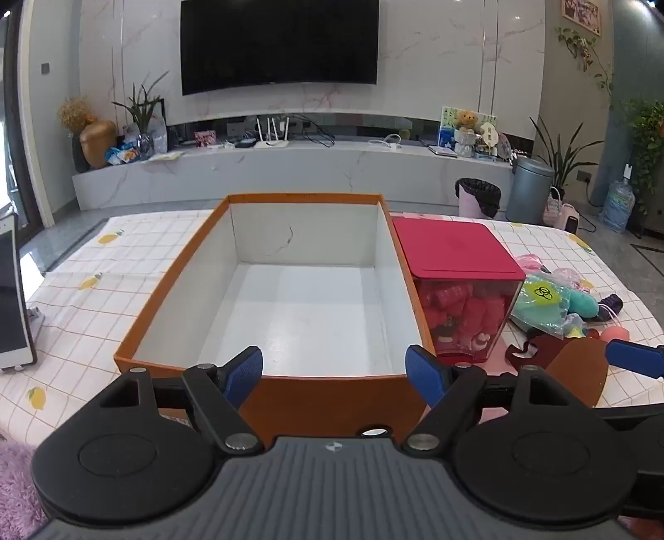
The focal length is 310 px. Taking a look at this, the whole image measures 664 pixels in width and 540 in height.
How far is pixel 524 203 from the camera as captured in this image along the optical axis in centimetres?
151.7

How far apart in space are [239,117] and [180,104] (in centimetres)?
43.6

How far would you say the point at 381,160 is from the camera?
1627 millimetres

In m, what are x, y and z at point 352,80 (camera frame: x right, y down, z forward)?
(0.118, -1.110, 1.501)

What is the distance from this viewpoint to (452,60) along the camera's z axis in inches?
56.87

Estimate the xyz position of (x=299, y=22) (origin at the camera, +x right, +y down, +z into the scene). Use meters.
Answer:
(-0.179, -1.410, 1.285)

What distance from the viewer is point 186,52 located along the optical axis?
1.344 m

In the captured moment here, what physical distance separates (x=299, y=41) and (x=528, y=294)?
1733 mm

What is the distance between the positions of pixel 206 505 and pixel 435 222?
344 millimetres

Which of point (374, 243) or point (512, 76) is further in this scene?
point (512, 76)

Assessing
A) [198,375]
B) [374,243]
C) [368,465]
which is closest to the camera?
[368,465]

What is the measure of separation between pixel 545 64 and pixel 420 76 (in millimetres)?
971

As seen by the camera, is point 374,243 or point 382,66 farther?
point 382,66

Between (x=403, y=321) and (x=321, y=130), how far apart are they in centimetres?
179.2

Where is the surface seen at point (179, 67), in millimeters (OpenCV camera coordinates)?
(-979, -1334, 1468)

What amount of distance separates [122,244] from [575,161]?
2.632 m

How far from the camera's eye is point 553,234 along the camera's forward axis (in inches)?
23.31

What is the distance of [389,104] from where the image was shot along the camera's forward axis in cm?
165.6

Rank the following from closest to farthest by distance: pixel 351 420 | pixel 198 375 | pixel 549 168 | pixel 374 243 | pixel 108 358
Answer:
pixel 198 375, pixel 351 420, pixel 108 358, pixel 374 243, pixel 549 168

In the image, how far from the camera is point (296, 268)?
0.451 meters

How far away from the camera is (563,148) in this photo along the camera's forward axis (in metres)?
1.619

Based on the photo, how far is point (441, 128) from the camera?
1.698m

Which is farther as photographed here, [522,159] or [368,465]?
[522,159]
